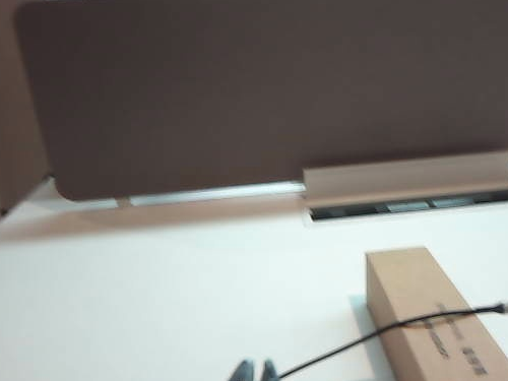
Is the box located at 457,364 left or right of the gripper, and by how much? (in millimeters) right: 119 mm
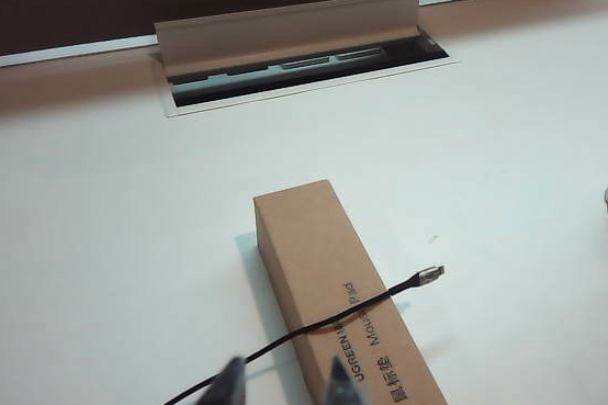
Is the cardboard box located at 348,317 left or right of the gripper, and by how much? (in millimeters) right: 15 mm
